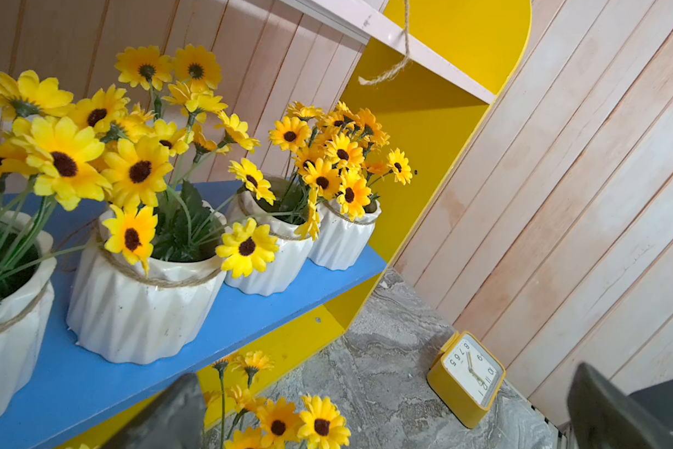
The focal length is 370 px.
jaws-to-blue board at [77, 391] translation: left 186 mm / down 122 mm / forward 81 mm
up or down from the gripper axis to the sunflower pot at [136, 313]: down
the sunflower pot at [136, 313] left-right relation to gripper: left
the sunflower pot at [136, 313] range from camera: 230 mm
